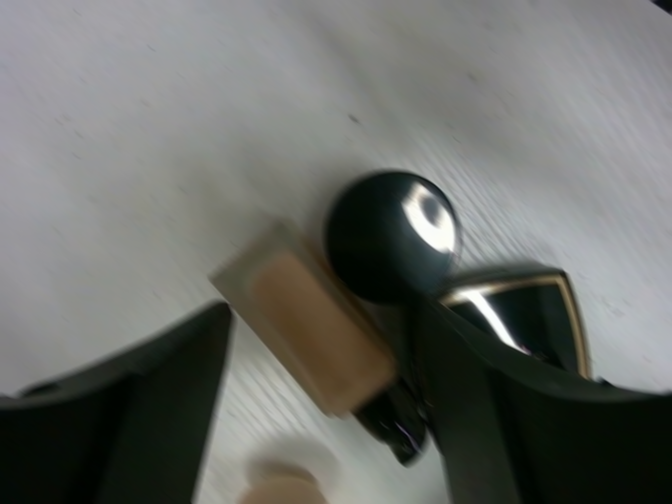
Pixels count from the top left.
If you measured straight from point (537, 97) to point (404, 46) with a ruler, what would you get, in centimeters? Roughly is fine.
~6 cm

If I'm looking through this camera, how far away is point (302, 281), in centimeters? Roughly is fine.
~14 cm

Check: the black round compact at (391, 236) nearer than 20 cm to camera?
yes

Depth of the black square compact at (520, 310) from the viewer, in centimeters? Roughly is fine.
~15 cm

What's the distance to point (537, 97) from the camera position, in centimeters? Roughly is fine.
~16 cm

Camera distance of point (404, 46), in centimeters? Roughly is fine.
~16 cm

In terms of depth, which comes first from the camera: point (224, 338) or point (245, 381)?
point (224, 338)

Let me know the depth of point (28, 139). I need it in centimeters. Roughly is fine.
~16 cm

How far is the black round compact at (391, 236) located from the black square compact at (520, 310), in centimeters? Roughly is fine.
~6 cm

